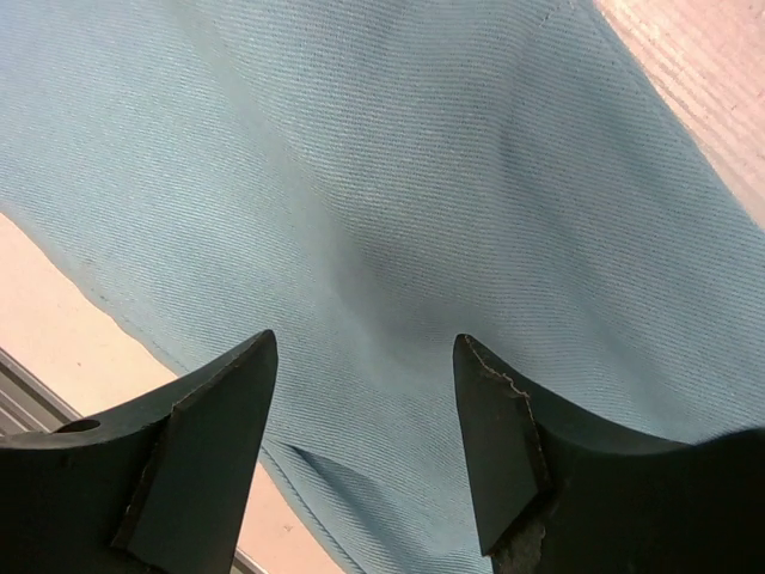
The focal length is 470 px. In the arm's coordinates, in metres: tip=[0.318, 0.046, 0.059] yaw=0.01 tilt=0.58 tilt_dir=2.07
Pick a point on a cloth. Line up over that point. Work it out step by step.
Cloth: pixel (371, 179)
Going straight down, the gripper lands at: (400, 295)
Gap right in the image ~ -0.013 m
Gap up in the image ~ 0.045 m
Image right, in the arm's axes = (cos(yaw), sin(yaw)) = (cos(0.01), sin(0.01)) = (1.000, 0.010)
Image up, in the arm's axes = (-sin(yaw), cos(yaw)) = (-0.010, 1.000)
Move = gap right * image right + gap up * image up = -0.013 * (1.000, 0.010) + 0.045 * (-0.010, 1.000) = (-0.013, 0.045) m
Target = tip + move = (0.318, 0.046) + (-0.013, 0.045) = (0.305, 0.091) m
Distance to move = sqrt((-0.013)**2 + 0.045**2) = 0.047 m
Lined up before the move (within 0.02 m)? 0.047 >= 0.02, so no
